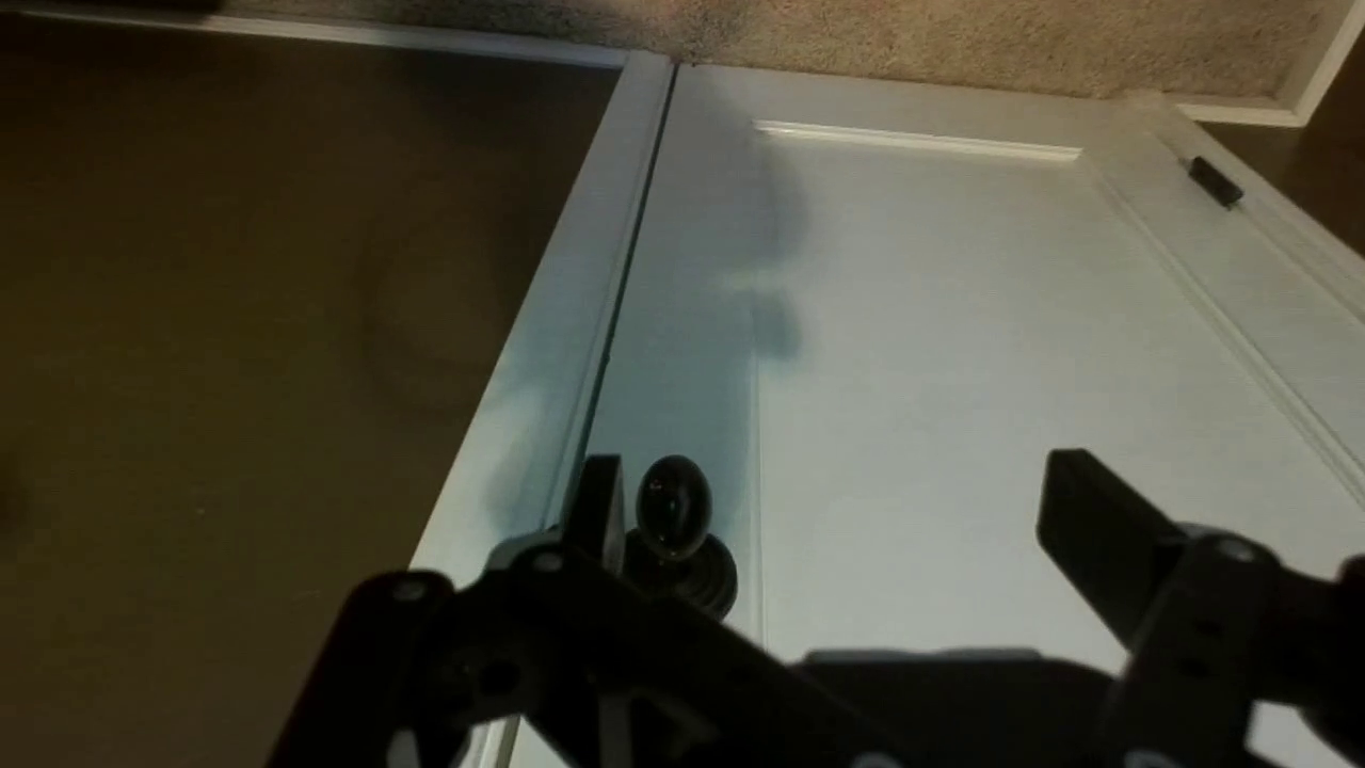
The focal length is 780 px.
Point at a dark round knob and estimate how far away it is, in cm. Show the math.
Location: (670, 502)
Edges: (673, 456), (673, 560)
Size in pixels = 560 - 456 = 104 px
Actual size ≈ 4.8 cm
Distance from the camera = focal length · actual size / size in pixels = 780 · 4.8 / 104 = 36.0 cm
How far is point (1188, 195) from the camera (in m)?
0.814
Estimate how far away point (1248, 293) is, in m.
0.658
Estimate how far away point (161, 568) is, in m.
0.380
